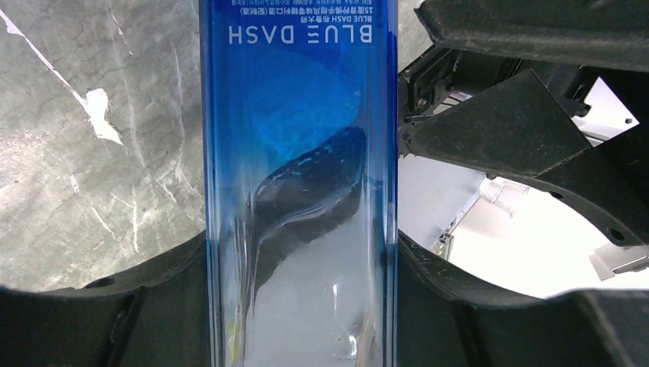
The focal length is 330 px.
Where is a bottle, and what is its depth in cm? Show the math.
Location: (298, 55)
Endpoints: (206, 184), (395, 182)
Apparent span = sqrt((395 - 206)**2 + (184 - 182)**2) = 189 px
Physical span ~ 5.6 cm
Distance = focal length * physical span / apparent span = 330 * 5.6 / 189 = 9.8 cm
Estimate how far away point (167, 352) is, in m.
0.078
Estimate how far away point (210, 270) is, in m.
0.102
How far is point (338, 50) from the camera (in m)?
0.095
